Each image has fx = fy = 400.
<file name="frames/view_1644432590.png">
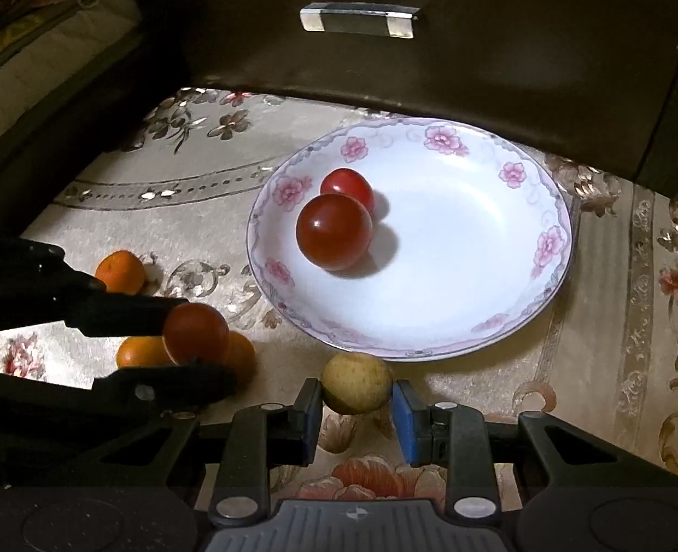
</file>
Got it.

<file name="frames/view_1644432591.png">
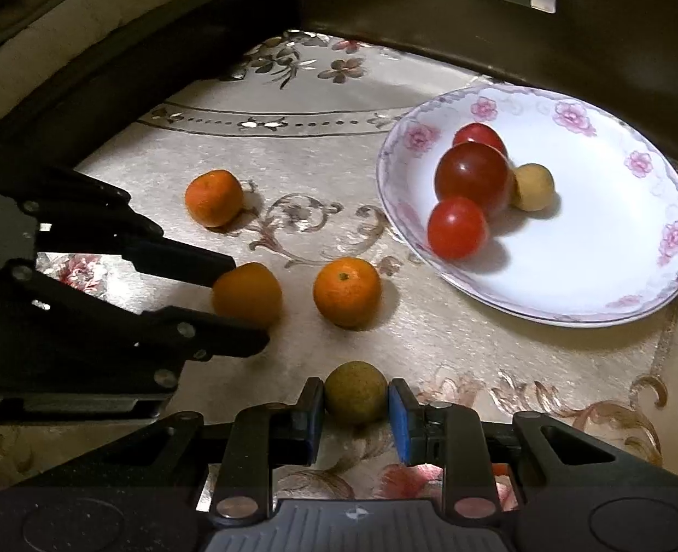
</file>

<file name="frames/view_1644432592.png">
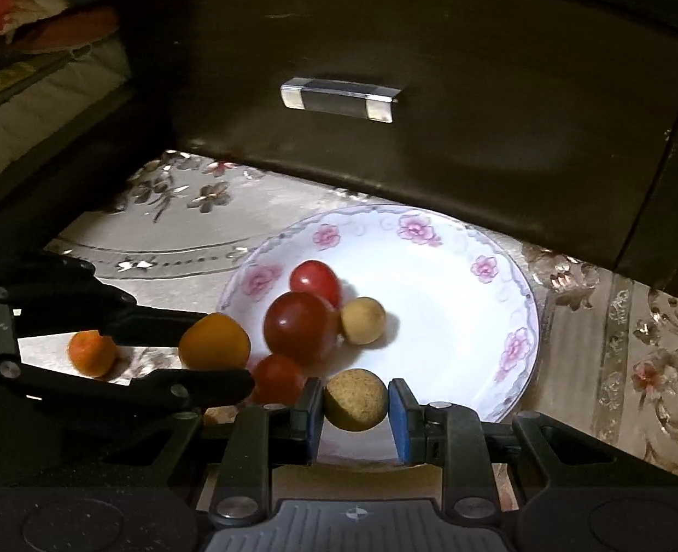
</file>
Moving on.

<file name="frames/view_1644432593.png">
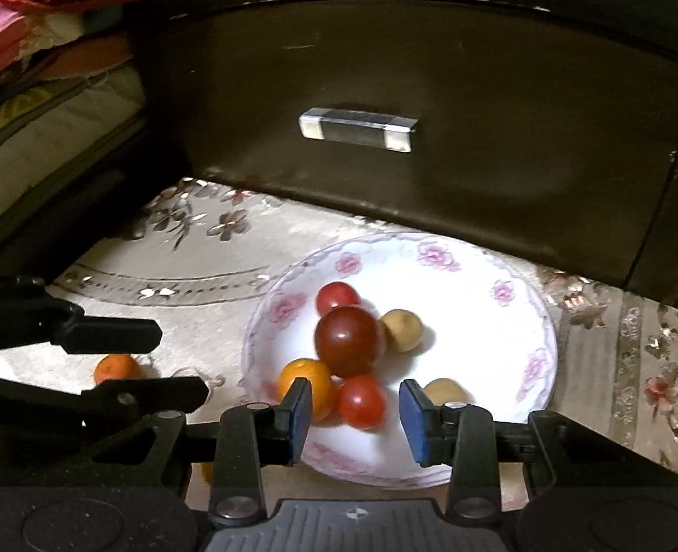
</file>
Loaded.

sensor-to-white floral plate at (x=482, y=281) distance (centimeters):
26.0
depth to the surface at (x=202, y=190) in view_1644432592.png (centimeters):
37.0
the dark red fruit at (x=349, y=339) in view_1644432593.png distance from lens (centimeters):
20.9
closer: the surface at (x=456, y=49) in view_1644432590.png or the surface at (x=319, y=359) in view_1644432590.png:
surface at (x=319, y=359) in view_1644432590.png
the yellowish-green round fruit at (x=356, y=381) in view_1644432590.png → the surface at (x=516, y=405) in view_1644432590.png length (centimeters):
9.0
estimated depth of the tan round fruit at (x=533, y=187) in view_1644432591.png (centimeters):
19.0
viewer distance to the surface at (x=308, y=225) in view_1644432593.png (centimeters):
35.6
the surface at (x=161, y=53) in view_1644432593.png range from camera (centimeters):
34.2
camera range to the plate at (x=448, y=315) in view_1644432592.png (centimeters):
24.1
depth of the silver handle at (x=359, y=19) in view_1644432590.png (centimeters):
24.7
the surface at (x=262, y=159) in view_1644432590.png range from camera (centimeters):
31.7
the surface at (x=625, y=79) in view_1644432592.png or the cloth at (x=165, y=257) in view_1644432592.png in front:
surface at (x=625, y=79) in view_1644432592.png
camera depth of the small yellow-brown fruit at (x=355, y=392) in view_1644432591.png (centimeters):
13.9
